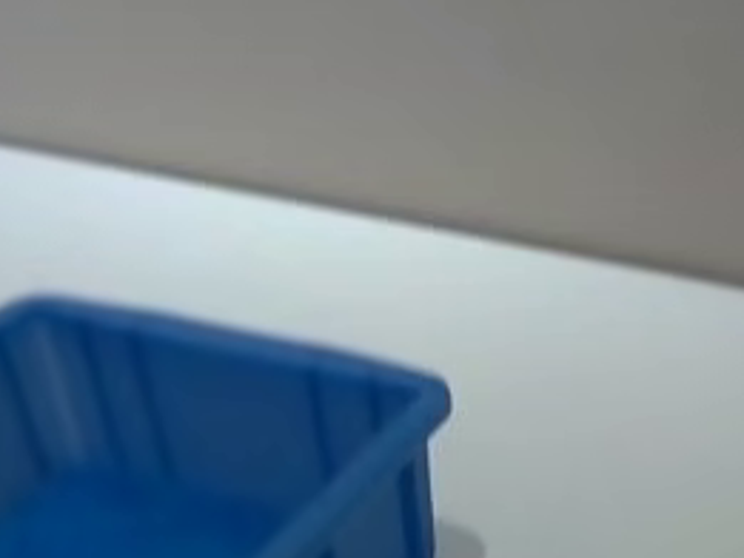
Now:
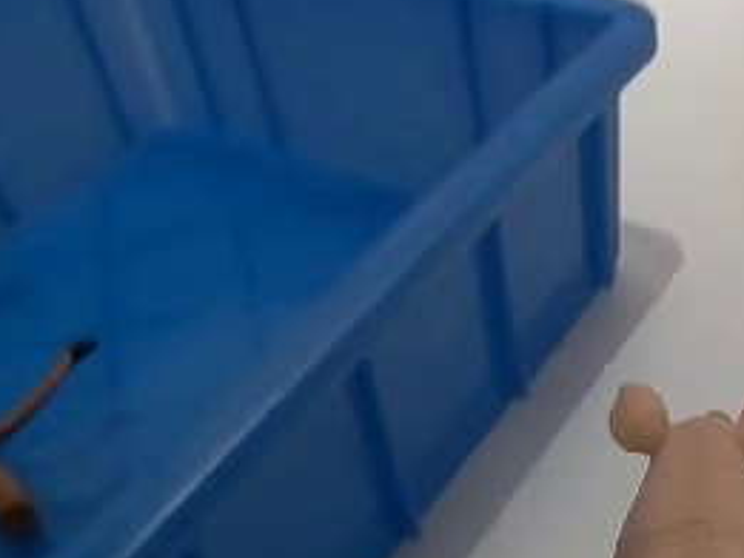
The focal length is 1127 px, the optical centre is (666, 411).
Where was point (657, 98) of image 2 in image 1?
[474, 421]
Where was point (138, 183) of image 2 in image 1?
[54, 510]
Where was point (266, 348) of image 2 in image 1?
out of view
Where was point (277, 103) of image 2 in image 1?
[170, 444]
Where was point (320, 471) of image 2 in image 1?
out of view
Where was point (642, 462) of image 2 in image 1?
out of view
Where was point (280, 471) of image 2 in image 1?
out of view
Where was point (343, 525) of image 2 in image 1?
out of view
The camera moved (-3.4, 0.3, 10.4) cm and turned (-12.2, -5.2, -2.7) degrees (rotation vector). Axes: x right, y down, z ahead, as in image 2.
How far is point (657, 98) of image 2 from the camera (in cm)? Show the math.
In image 1: (474, 421)
Lens distortion: small
Corrected for the turn = (474, 421) rotated by (12.2, 5.2, 2.7) degrees = (581, 172)
Shift in x = 581 - 657 = -76 px
Pixels from centre = 581 - 666 = -85 px
Depth = (focal length * move right - pixels from centre * move ahead) / shift = (1127 * (-3.4) - (-85) * 10.4) / (-76) = (-3831.8 - (-884)) / (-76) = -2947.8 / (-76) = 38.8 cm
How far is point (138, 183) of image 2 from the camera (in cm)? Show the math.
In image 1: (54, 510)
Lens distortion: small
Corrected for the turn = (54, 510) rotated by (12.2, 5.2, 2.7) degrees = (179, 244)
Shift in y = 244 - 183 = 61 px
Pixels from centre = 244 - 411 = -167 px
Depth = (focal length * move down - pixels from centre * move ahead) / shift = (1127 * 0.3 - (-167) * 10.4) / 61 = (338.1 - (-1736.8)) / 61 = 2074.9 / 61 = 34.0 cm
